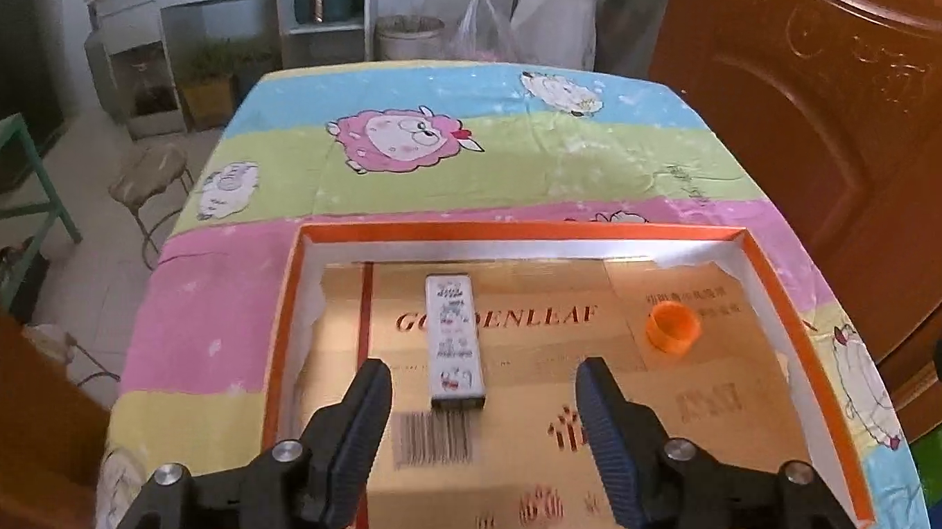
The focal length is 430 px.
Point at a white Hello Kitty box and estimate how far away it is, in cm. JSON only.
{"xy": [455, 333], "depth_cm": 20.9}
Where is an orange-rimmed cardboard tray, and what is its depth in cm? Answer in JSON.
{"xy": [282, 320], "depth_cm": 18.6}
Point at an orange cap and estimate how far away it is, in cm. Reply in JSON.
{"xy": [672, 327], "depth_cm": 23.0}
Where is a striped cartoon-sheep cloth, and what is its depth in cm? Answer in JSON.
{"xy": [477, 147], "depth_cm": 35.1}
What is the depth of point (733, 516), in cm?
6.0
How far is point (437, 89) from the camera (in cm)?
42.3
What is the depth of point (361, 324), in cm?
22.2
